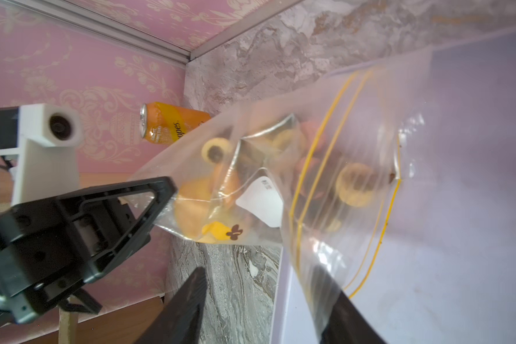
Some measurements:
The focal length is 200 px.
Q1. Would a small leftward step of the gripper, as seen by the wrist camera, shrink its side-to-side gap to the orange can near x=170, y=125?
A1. yes

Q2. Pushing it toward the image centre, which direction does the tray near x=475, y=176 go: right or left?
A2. left

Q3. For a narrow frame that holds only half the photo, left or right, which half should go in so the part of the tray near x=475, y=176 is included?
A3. right

